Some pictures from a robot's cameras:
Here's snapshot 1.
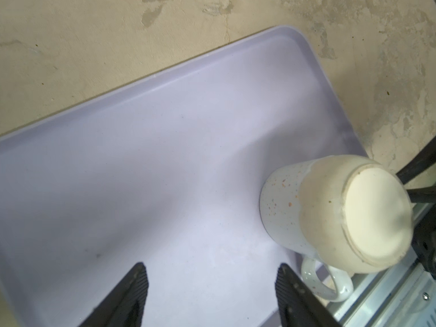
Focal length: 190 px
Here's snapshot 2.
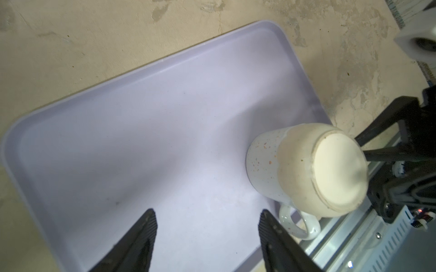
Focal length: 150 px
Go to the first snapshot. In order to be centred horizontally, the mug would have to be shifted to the left.
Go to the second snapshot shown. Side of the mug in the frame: right.
